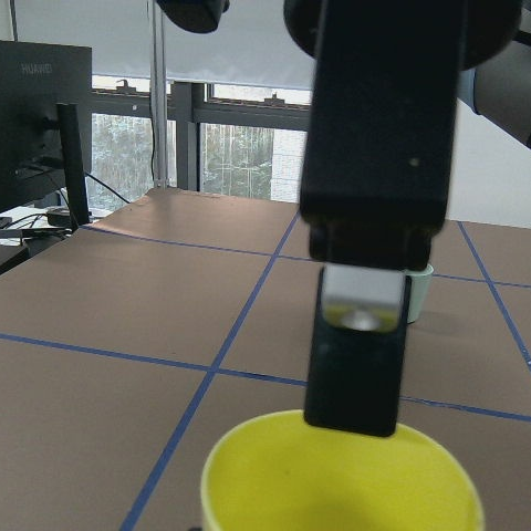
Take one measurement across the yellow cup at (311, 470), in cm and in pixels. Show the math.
True size ≈ 9.1 cm
Opposite edges: (204, 470), (464, 470)
Apparent size = 464 − 204 = 260 px
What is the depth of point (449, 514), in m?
0.18
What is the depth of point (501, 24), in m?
0.14
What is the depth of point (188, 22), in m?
0.21
